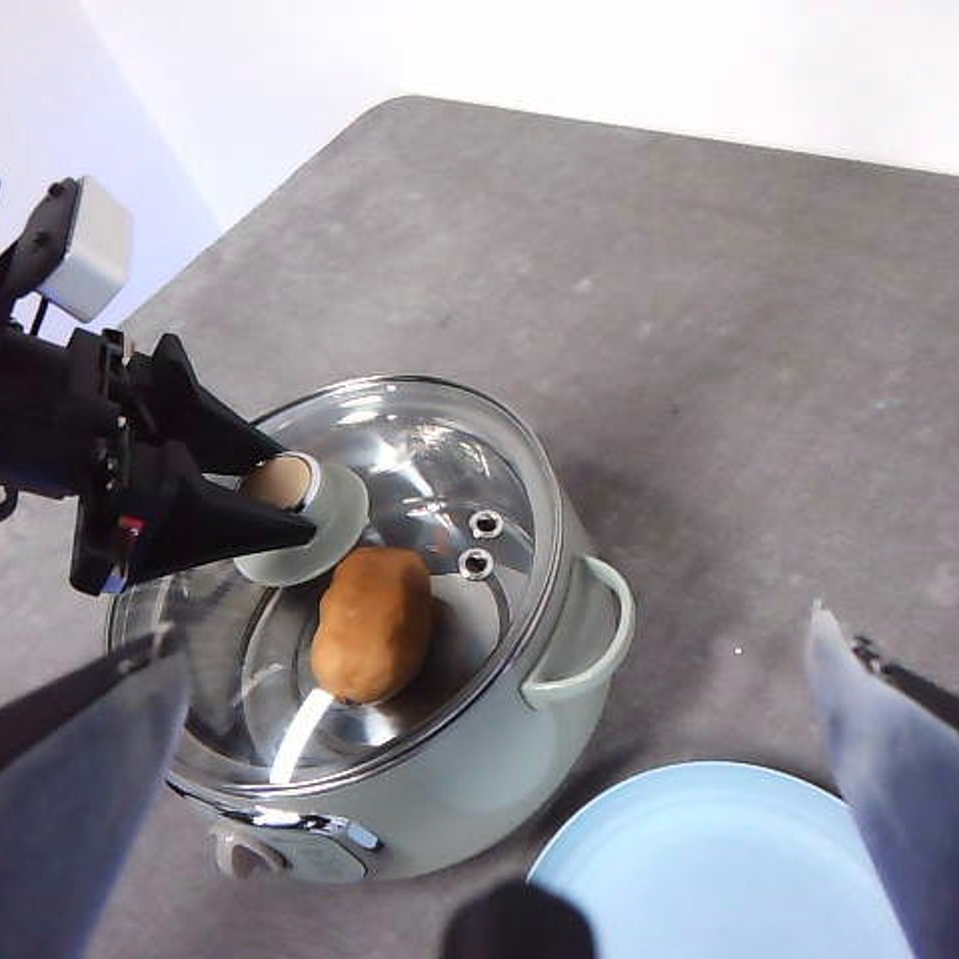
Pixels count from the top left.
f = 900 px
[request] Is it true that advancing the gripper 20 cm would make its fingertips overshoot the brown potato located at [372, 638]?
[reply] no
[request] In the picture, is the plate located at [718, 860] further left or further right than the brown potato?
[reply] right
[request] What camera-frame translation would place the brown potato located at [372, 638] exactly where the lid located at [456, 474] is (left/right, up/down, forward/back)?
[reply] 3.9 cm to the right, then 8.4 cm up, then 5.9 cm forward
